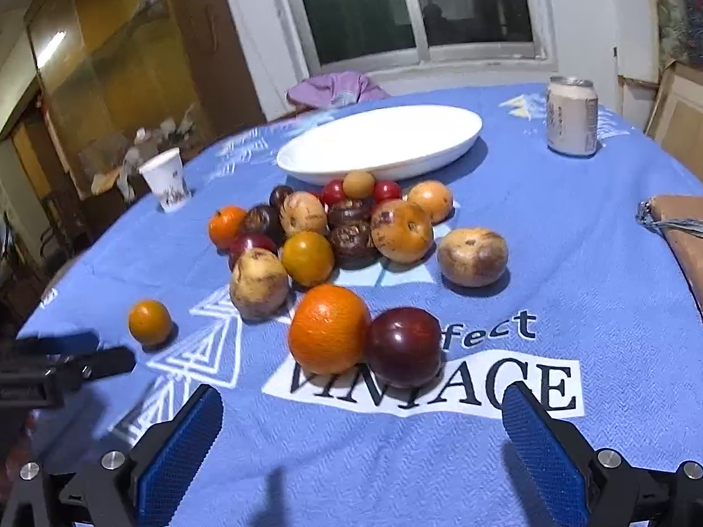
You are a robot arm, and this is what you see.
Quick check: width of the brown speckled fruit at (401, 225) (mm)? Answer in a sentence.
The estimated width of the brown speckled fruit at (401, 225) is 43 mm.
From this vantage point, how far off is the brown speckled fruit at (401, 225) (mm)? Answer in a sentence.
Looking through the camera, the brown speckled fruit at (401, 225) is about 226 mm away.
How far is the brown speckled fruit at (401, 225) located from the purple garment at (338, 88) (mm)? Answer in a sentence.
From the brown speckled fruit at (401, 225) to the purple garment at (338, 88) it is 1162 mm.
